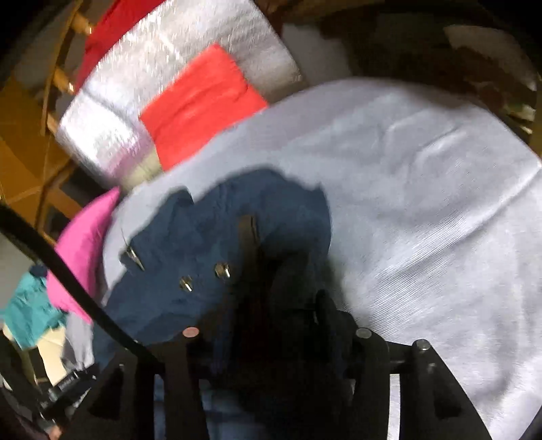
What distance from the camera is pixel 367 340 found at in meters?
0.068

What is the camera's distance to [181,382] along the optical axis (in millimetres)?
49

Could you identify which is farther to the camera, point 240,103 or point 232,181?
point 240,103

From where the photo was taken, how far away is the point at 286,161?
0.246 metres

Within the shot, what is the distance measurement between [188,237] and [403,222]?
0.748 ft

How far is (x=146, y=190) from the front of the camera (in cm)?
49.7

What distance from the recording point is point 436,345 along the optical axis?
0.287ft

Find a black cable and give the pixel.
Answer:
[68, 277]

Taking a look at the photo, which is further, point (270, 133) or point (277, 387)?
point (270, 133)

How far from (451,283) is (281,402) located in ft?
0.415

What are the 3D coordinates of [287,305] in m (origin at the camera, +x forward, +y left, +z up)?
(0.099, -0.006, -0.033)

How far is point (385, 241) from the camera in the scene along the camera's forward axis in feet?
0.464

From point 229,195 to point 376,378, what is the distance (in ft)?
0.674

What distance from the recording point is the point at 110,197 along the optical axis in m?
0.473

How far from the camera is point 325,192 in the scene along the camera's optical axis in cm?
19.5

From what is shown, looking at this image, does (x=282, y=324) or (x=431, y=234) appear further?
(x=431, y=234)

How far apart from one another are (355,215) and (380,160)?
0.075 m

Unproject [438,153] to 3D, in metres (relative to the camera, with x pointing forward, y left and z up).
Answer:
(0.149, -0.165, 0.086)
